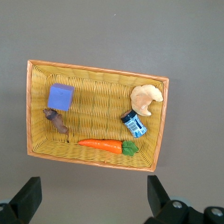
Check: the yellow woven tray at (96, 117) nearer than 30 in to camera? Yes.
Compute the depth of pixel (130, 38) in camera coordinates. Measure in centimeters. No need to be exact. 54 cm.
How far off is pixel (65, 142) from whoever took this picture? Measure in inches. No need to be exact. 23 in.
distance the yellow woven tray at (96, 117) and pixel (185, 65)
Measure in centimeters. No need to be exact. 32 cm.
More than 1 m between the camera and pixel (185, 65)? No.
